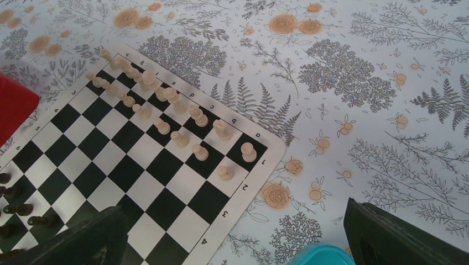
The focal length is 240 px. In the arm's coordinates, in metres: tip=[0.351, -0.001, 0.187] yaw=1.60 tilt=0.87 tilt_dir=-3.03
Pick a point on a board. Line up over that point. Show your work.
Board: pixel (93, 161)
Where the gripper would land: (260, 232)
Error right in the image: about -0.222 m
Error up in the image: about 0.091 m
Image right, in the arm's axes = (cos(yaw), sin(yaw)) = (cos(1.60), sin(1.60)) = (-0.029, 1.000)
Image up, in the arm's axes = (-sin(yaw), cos(yaw)) = (-1.000, -0.029)
Move = error right * image right + error up * image up = -0.222 * (-0.029, 1.000) + 0.091 * (-1.000, -0.029) = (-0.085, -0.225) m
Target = tip + move = (0.351, -0.001) + (-0.085, -0.225) = (0.266, -0.226) m
Length of the move = sqrt((-0.085)^2 + (-0.225)^2) = 0.241 m
Lined up before the move (within 0.02 m)? 0.241 >= 0.02, so no
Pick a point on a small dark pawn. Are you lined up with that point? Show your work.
Small dark pawn: pixel (10, 192)
Where the gripper would land: (260, 232)
Error right in the image: about -0.332 m
Error up in the image: about 0.050 m
Image right, in the arm's axes = (cos(yaw), sin(yaw)) = (cos(1.60), sin(1.60)) = (-0.029, 1.000)
Image up, in the arm's axes = (-sin(yaw), cos(yaw)) = (-1.000, -0.029)
Move = error right * image right + error up * image up = -0.332 * (-0.029, 1.000) + 0.050 * (-1.000, -0.029) = (-0.040, -0.333) m
Target = tip + move = (0.351, -0.001) + (-0.040, -0.333) = (0.311, -0.334) m
Length of the move = sqrt((-0.040)^2 + (-0.333)^2) = 0.335 m
Lined up (within 0.02 m)? 0.335 >= 0.02, so no
